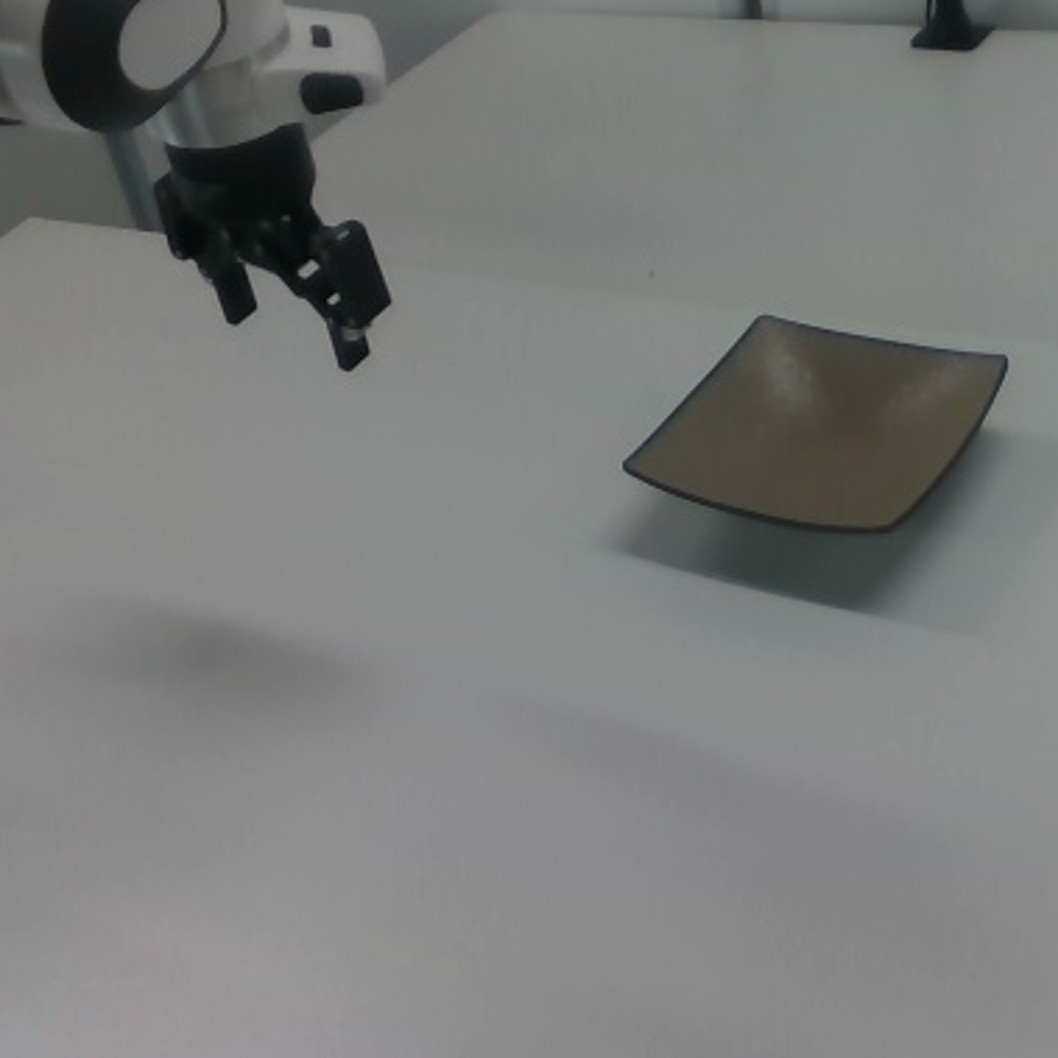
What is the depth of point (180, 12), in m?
0.794
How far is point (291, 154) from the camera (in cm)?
93.5
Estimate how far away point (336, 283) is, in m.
0.958
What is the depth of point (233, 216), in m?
0.934
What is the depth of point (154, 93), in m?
0.792
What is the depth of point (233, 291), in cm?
104.5
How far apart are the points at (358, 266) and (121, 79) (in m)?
0.211
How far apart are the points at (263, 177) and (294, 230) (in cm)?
4.0
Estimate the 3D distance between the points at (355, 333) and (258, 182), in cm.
11.7
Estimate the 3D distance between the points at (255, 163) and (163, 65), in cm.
12.8
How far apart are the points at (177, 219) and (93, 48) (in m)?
0.256
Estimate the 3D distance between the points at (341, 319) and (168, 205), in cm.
12.7
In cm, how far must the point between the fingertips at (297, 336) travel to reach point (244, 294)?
4.6
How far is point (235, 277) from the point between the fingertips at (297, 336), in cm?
5.2
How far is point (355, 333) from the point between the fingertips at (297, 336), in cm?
6.2
